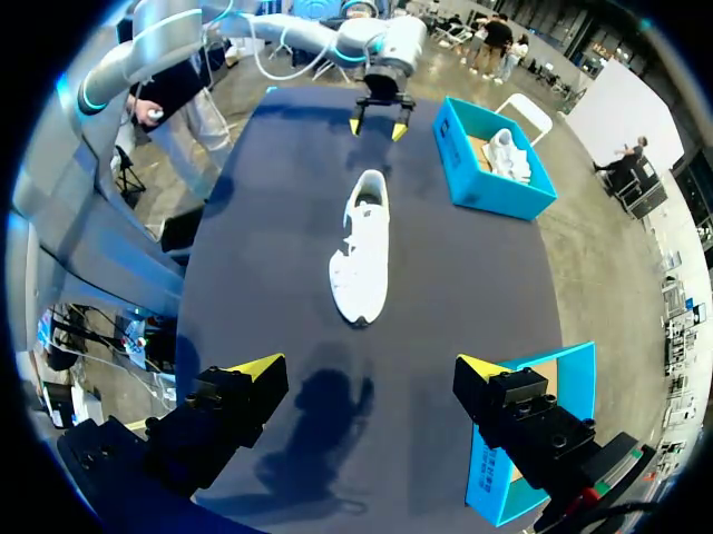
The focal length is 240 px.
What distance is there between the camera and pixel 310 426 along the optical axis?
0.359 m

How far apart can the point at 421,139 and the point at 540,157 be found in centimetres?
276.2

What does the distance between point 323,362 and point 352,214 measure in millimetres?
289

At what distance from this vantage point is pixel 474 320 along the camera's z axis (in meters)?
0.478

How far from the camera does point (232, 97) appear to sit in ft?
5.862

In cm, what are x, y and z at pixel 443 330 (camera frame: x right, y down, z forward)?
(14.9, 11.9, 46.1)

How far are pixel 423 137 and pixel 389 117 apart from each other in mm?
145

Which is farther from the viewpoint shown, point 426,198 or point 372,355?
point 426,198

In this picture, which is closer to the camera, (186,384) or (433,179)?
(186,384)

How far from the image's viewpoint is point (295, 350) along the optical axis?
405 mm

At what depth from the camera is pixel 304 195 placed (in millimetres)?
520

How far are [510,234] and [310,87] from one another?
3.037ft

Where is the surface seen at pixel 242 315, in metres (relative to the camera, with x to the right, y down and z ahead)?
(-0.256, 0.083, 0.408)

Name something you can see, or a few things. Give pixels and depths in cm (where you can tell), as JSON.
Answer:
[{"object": "sneaker", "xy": [365, 250], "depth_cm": 40.9}, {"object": "empty shoebox", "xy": [486, 476]}]

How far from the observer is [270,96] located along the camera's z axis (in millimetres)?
664

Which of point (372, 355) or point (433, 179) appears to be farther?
point (433, 179)

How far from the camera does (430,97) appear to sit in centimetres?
219.6

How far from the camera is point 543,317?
510 millimetres
